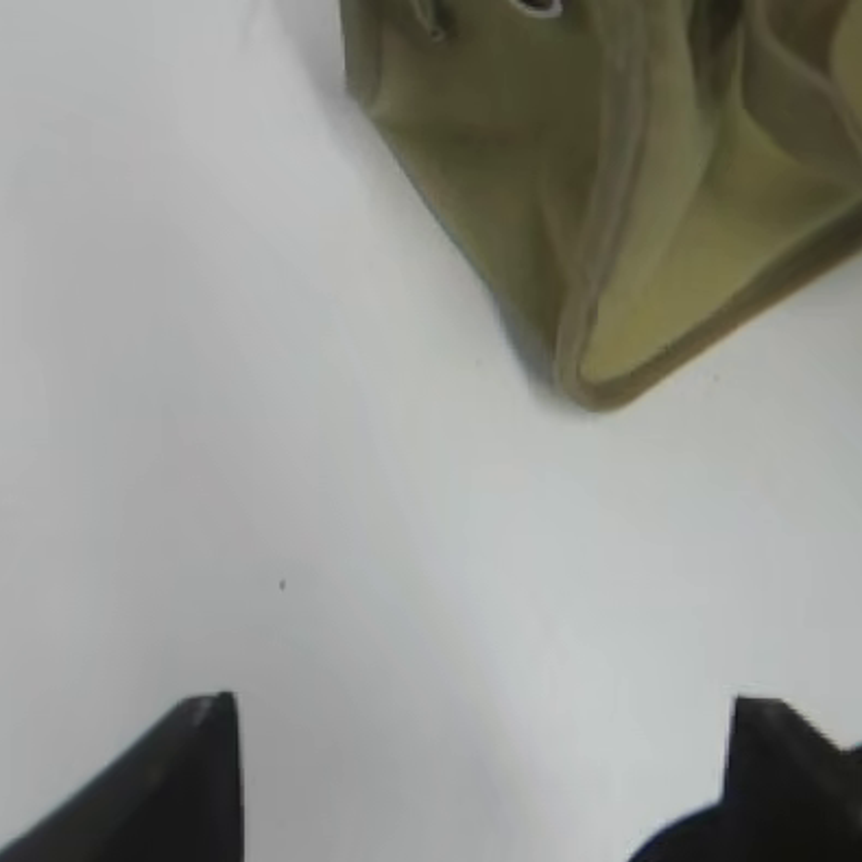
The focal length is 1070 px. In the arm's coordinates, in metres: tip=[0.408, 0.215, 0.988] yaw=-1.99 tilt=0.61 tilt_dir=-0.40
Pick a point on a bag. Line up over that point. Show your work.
Bag: at (677, 175)
Going straight down, the gripper lands at: (477, 760)
Gap right in the picture ≈ 0.047 m
Gap up in the picture ≈ 0.139 m
Picture right, in the arm's axes = (cos(yaw), sin(yaw)) = (cos(-1.99), sin(-1.99)) = (-0.407, -0.913)
Picture up, in the arm's axes = (-sin(yaw), cos(yaw)) = (0.913, -0.407)
Move = gap right · picture right + gap up · picture up = 0.047 · (-0.407, -0.913) + 0.139 · (0.913, -0.407) = (0.108, -0.099) m
Goal = tip + move = (0.408, 0.215) + (0.108, -0.099) = (0.516, 0.116) m
Distance to move = √(0.108² + (-0.099)²) = 0.147 m
Lined up before the move (within 0.02 m)? 0.147 ≥ 0.02, so no
